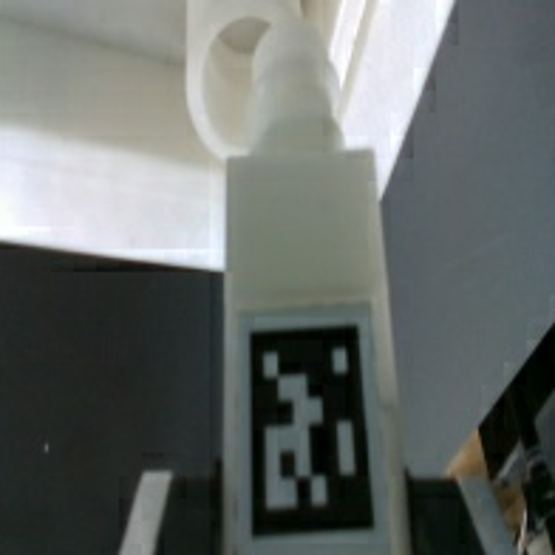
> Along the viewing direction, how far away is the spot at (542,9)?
15.4 centimeters
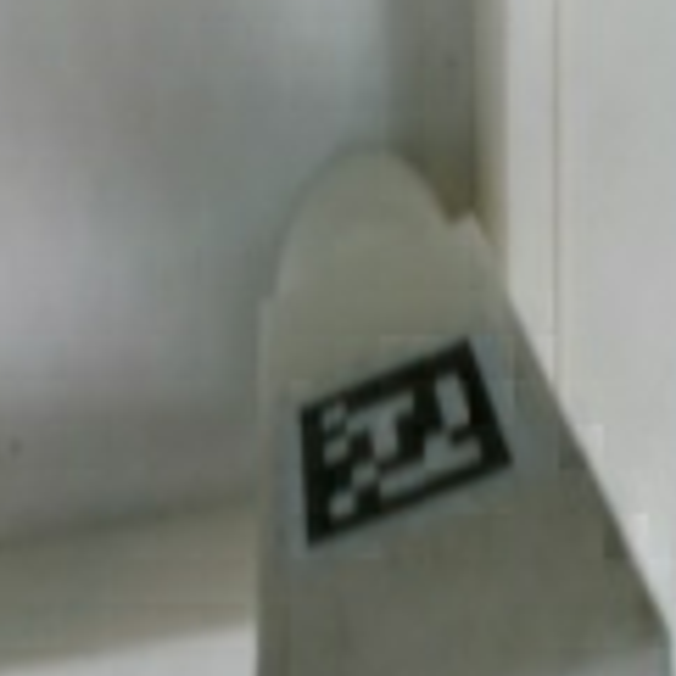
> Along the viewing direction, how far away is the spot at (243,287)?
15.3 centimeters
